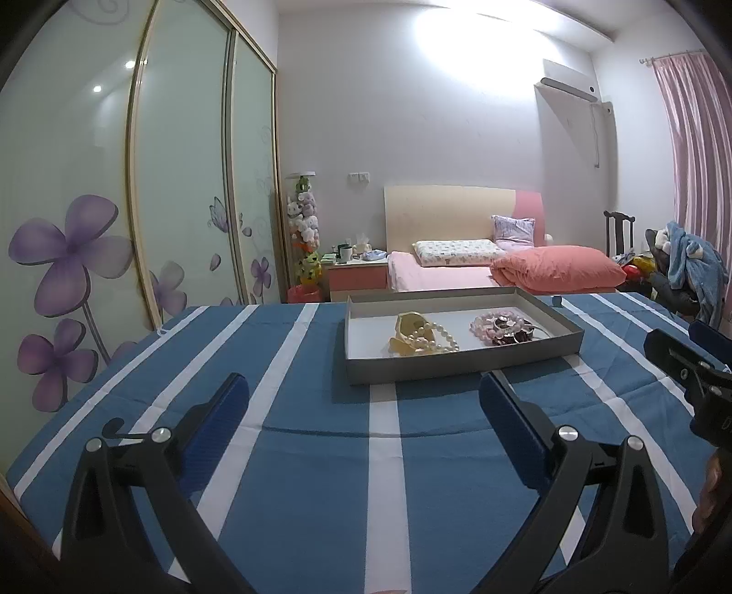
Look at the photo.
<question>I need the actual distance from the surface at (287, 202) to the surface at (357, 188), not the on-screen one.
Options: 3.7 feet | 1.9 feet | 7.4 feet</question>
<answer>1.9 feet</answer>
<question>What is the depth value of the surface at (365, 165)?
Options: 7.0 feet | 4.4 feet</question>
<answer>7.0 feet</answer>
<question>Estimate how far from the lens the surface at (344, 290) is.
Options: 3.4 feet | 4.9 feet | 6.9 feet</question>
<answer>6.9 feet</answer>
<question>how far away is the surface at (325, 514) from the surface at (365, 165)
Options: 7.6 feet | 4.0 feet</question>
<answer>7.6 feet</answer>
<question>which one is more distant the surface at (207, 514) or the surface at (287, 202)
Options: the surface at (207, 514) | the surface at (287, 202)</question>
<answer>the surface at (287, 202)</answer>
